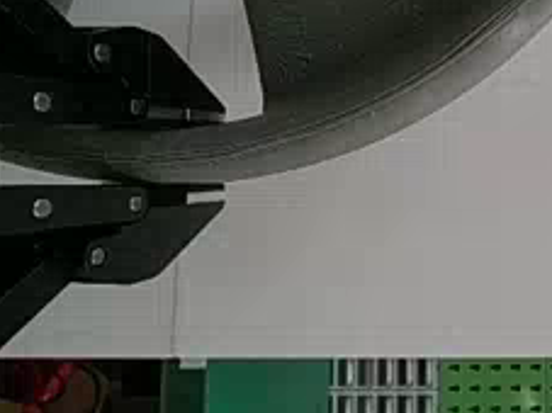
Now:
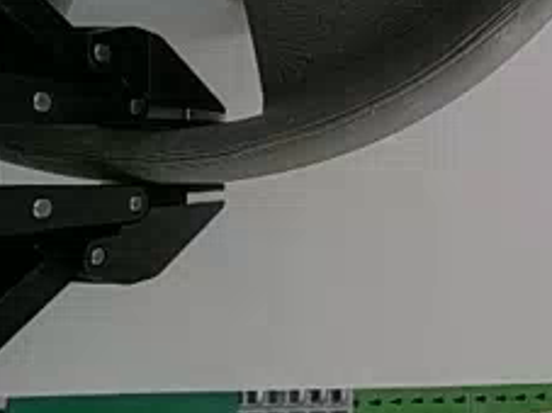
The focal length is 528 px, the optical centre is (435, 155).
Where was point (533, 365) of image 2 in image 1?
out of view
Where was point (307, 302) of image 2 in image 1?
[467, 277]
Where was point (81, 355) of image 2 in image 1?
[269, 323]
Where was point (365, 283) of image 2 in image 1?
[520, 260]
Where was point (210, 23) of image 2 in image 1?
hidden
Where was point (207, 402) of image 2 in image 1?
[310, 381]
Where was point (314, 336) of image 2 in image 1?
[474, 308]
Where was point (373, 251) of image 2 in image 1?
[526, 230]
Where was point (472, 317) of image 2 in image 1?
out of view
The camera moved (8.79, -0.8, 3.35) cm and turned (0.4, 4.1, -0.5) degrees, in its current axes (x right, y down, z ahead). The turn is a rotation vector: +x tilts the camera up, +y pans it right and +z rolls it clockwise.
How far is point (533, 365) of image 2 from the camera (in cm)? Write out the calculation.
In image 1: out of view, so can't triangulate
Depth by eye ≈ 39.9 cm
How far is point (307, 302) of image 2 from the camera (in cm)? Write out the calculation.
In image 1: (467, 277)
Lens distortion: small
With the camera's turn undone = (467, 277) rotated by (-0.4, -4.1, 0.5) degrees = (428, 281)
Shift in x = 428 − 307 = 121 px
Pixels from centre = 428 − 435 = -7 px
Depth = (focal length × move right − pixels from centre × move ahead) / shift = (528 × 8.79 − (-7) × 3.35) / 121 = (4641.12 − (-23.45)) / 121 = 4664.57 / 121 = 38.6 cm
